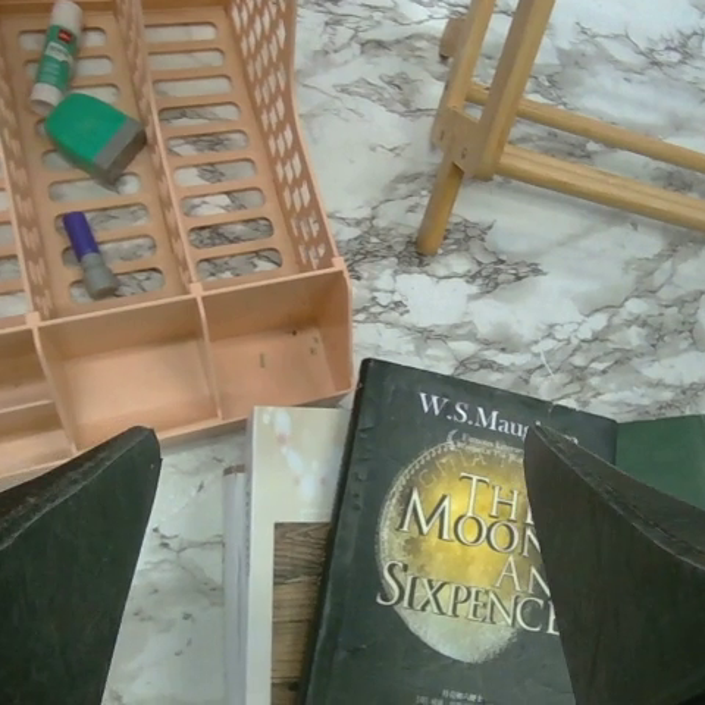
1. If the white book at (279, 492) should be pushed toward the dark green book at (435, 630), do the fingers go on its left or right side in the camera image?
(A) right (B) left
B
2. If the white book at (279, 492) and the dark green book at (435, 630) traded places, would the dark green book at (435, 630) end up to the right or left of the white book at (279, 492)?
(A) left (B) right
A
